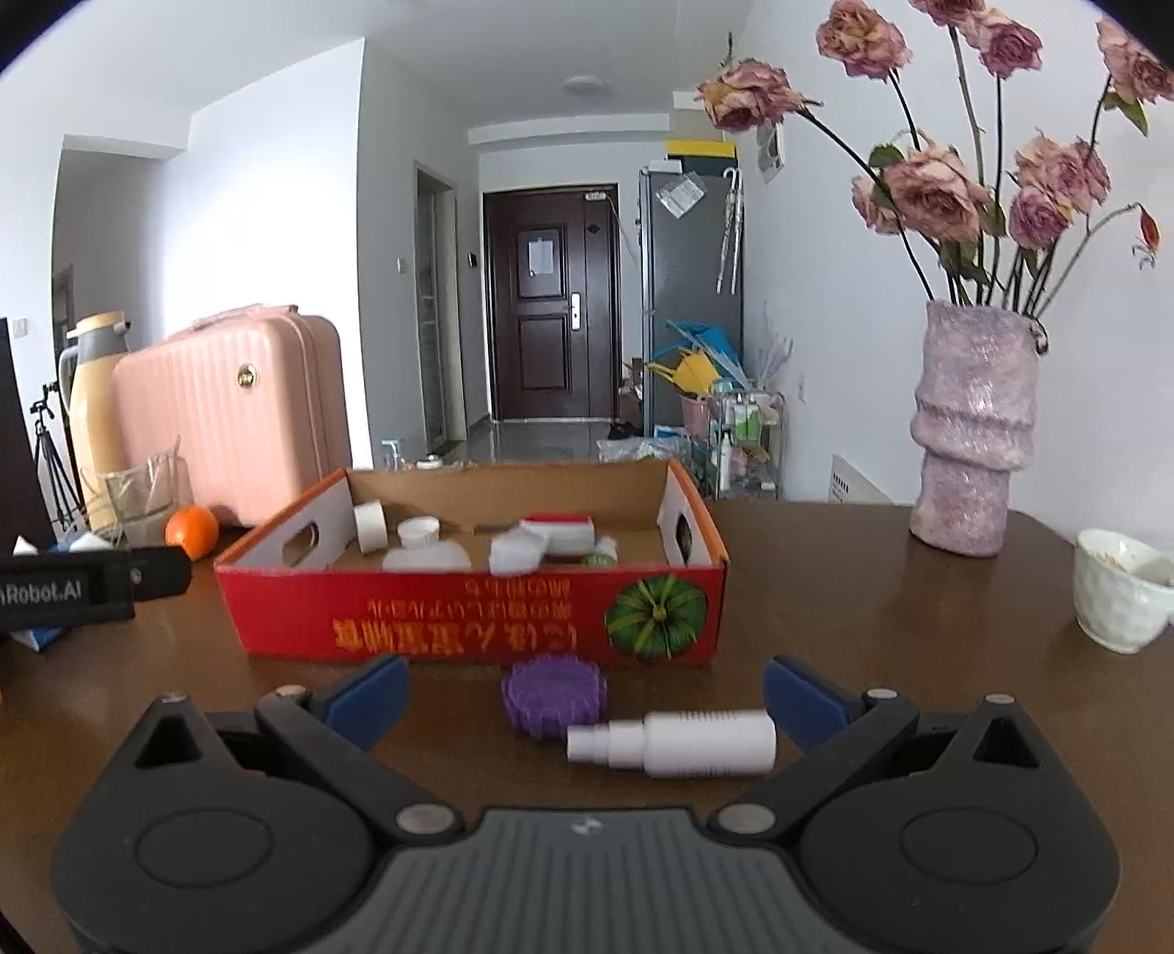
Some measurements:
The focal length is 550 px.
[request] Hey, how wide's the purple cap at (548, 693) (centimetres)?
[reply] 5 cm
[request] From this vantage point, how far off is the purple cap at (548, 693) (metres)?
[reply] 0.27 m
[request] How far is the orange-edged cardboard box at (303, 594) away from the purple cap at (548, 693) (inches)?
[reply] 6 in
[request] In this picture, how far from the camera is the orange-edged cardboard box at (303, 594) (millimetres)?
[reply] 301 mm
